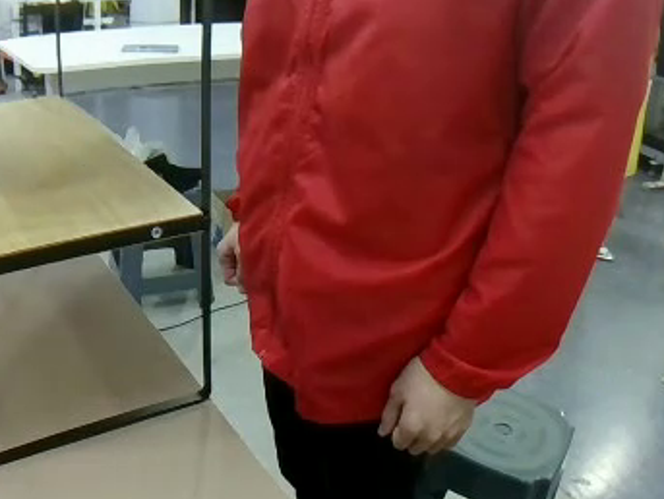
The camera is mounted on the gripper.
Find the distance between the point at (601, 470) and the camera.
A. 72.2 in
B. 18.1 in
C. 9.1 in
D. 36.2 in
A.
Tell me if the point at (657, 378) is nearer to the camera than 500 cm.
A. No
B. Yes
B.
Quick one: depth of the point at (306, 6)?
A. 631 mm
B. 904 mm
A.
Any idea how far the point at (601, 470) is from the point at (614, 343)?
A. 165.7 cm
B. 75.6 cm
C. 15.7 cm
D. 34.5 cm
B.
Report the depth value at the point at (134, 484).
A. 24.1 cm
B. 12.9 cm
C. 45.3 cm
C.
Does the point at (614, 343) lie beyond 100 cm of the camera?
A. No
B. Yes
B.
